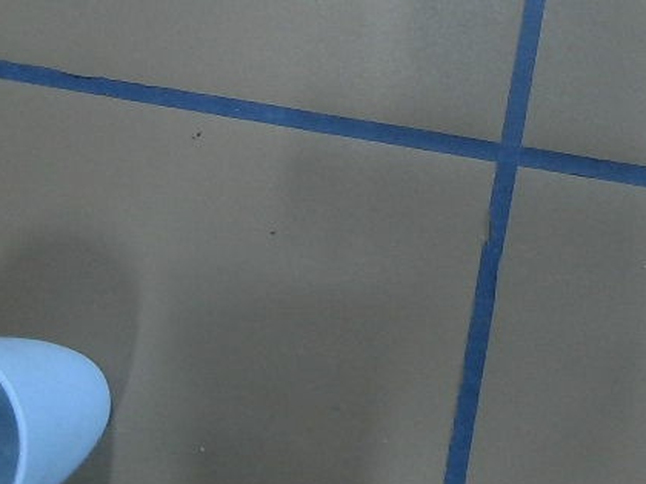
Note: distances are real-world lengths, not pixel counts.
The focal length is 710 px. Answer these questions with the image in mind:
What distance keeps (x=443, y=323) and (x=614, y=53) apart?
6.33 inches

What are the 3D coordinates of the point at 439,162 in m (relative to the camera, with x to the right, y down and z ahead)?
(0.059, -0.040, 0.356)

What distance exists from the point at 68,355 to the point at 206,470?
3.48 inches

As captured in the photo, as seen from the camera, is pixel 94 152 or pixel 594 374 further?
pixel 94 152

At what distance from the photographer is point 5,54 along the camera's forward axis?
1.262 feet

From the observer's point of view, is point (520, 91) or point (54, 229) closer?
point (520, 91)

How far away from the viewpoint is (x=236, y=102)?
36.9cm

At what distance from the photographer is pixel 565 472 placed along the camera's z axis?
342 millimetres

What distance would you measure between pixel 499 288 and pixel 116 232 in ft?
0.65

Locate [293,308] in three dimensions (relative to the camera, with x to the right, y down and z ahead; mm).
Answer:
(-15, 33, 361)

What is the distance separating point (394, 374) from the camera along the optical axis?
13.92 inches

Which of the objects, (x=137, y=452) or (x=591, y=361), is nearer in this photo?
(x=591, y=361)

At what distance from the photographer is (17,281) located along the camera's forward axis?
37.7 cm

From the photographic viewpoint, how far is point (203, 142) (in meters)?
0.37

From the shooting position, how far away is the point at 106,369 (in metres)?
0.37

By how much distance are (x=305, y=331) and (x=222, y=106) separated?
0.406 feet

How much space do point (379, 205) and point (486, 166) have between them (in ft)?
0.19

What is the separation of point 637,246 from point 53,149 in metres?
0.30

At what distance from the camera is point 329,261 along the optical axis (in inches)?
14.16

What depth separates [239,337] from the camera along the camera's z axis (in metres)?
0.36

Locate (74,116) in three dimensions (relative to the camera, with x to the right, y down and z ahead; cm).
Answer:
(-13.2, -6.7, 37.8)
